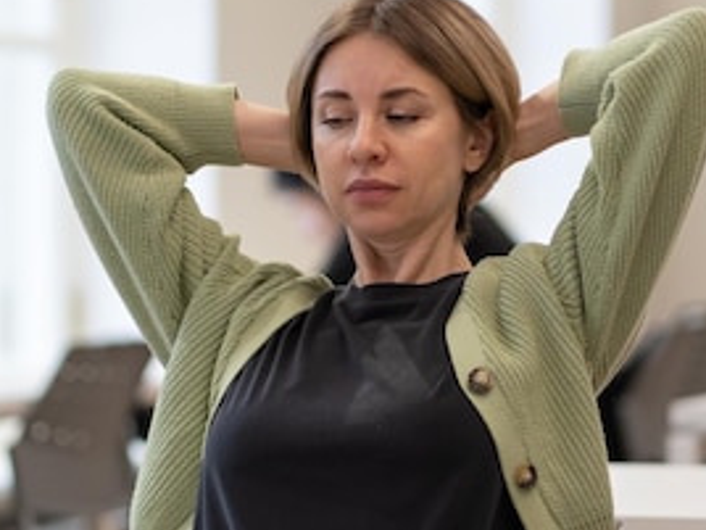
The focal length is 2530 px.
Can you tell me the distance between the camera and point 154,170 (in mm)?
2702

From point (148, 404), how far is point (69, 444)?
86 cm

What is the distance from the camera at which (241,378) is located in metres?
2.48

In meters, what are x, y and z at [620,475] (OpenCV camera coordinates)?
(0.36, 0.28, 3.42)

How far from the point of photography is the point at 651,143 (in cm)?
244

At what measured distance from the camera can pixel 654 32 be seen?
252 centimetres

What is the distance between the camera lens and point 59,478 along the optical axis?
542 centimetres

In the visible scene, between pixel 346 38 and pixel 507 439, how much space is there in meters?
0.43

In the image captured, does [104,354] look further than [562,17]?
No

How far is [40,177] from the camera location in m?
6.96

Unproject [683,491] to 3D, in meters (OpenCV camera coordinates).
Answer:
(0.42, 0.28, 3.19)

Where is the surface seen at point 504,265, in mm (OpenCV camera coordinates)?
(150, 0, 2503)

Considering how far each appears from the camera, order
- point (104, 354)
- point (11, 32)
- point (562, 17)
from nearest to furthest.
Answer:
point (104, 354), point (11, 32), point (562, 17)

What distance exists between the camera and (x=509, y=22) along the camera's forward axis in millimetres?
9735

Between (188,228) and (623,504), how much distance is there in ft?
2.34

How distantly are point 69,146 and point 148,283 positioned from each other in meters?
0.19

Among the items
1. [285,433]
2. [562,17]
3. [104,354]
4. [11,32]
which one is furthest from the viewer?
[562,17]

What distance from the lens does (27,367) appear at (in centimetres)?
684

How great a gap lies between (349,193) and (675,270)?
7948 mm

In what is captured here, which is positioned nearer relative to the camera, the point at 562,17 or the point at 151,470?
the point at 151,470

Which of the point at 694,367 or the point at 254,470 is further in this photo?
the point at 694,367

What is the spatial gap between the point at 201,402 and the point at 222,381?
0.04 metres

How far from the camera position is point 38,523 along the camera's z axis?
6354mm
